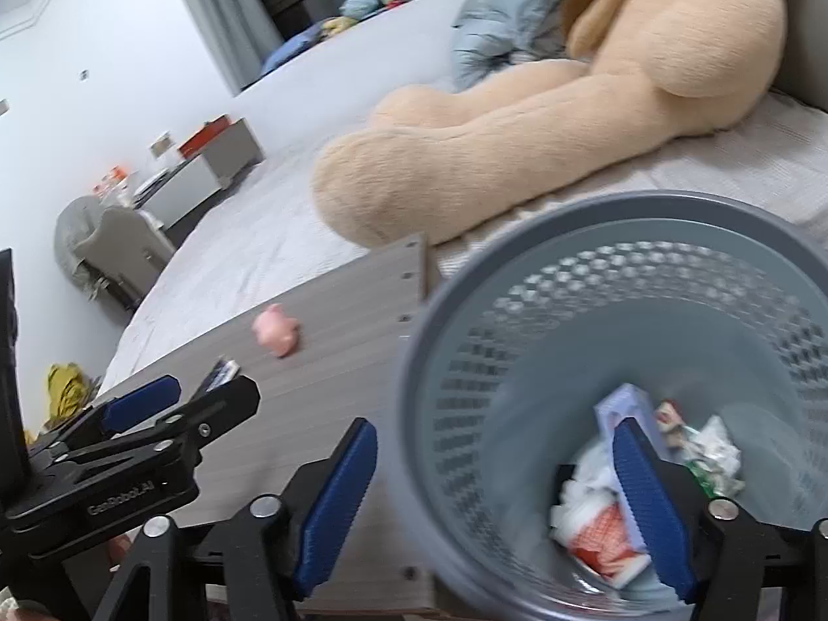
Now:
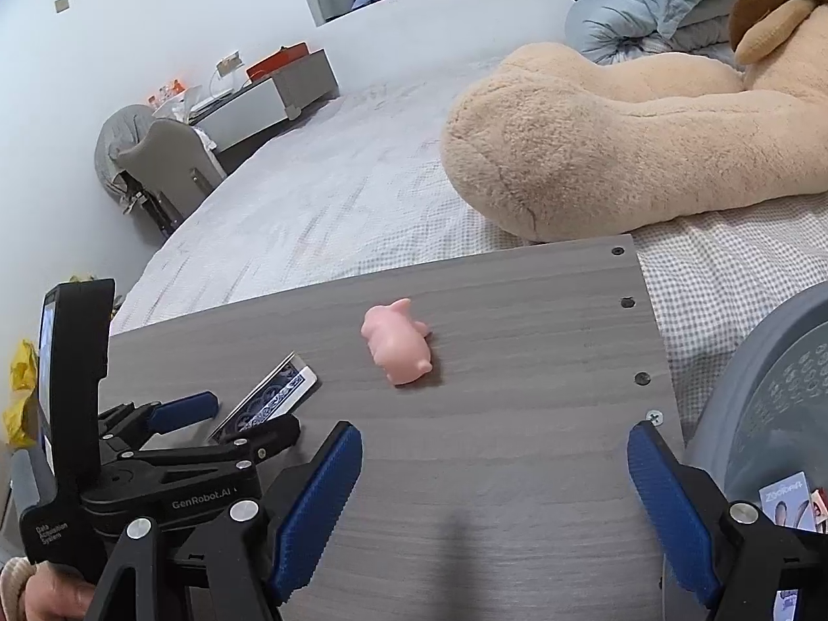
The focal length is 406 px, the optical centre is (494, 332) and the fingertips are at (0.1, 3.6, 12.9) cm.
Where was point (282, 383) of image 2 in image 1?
[218, 373]
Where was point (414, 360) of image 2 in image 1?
[280, 337]
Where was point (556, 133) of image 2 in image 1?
[380, 172]
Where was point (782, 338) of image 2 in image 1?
[471, 274]
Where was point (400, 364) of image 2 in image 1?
[274, 342]
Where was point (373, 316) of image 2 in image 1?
[260, 319]
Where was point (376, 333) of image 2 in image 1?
[260, 328]
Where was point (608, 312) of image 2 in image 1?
[393, 284]
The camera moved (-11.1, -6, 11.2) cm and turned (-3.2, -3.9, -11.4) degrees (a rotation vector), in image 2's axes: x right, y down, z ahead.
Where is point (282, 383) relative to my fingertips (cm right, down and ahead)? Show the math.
In image 1: (218, 373)
Lens distortion: too large to triangulate
Depth by eye: about 22.2 cm
Right of the camera: about -13.0 cm
Down from the camera: about 3.1 cm
Offset = (right, down, depth) - fingertips = (-13.0, 3.1, 22.2) - (0.1, 3.6, 12.9) = (-13.1, -0.5, 9.3) cm
Would closing now pinch that exact spot? no
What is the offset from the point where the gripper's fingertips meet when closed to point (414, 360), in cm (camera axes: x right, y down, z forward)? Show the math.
In image 1: (280, 337)
Lens distortion: too large to triangulate
Depth by eye: about 20.0 cm
Right of the camera = (x - centre x) * depth / focal length = (414 - 494) * 20.0 / 406 = -3.9 cm
Down from the camera = (y - centre y) * depth / focal length = (360 - 332) * 20.0 / 406 = 1.4 cm
Offset = (right, down, depth) - fingertips = (-3.9, 1.4, 20.0) - (0.1, 3.6, 12.9) = (-4.0, -2.2, 7.1) cm
Would closing now pinch that exact spot? no
